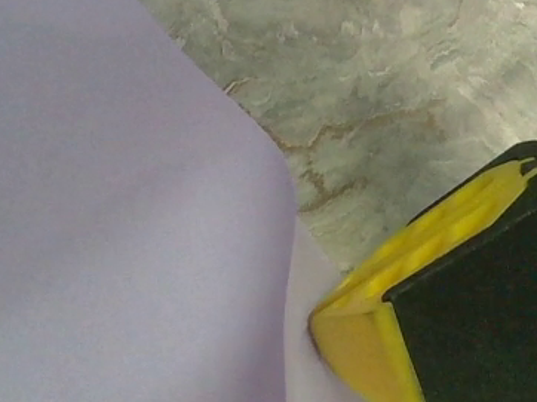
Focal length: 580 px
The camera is five inches above the work surface.
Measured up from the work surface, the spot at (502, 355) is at two inches.
